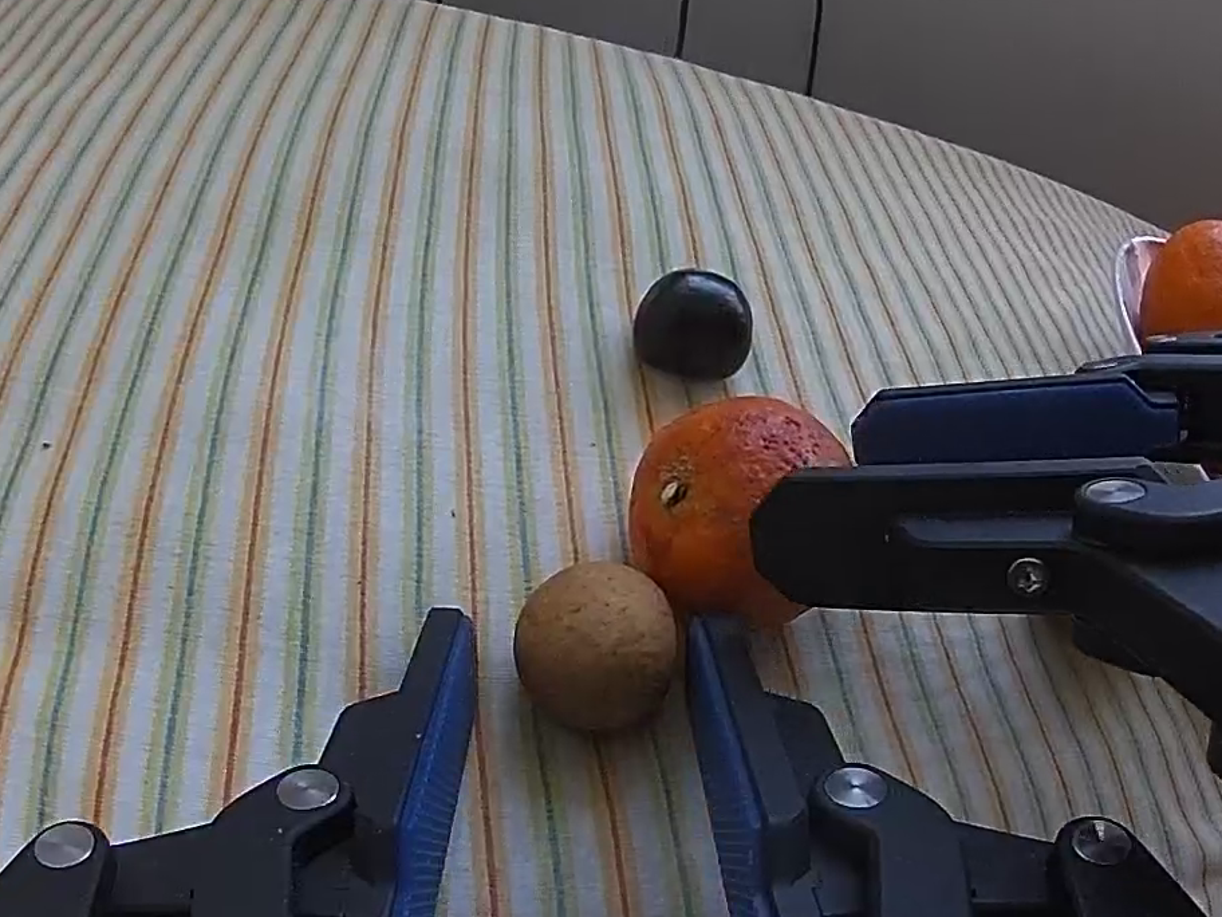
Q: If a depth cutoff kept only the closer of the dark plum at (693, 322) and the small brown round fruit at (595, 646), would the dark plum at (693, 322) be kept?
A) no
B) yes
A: A)
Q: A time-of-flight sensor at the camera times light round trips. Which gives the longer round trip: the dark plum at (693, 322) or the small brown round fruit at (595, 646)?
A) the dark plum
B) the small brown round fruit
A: A)
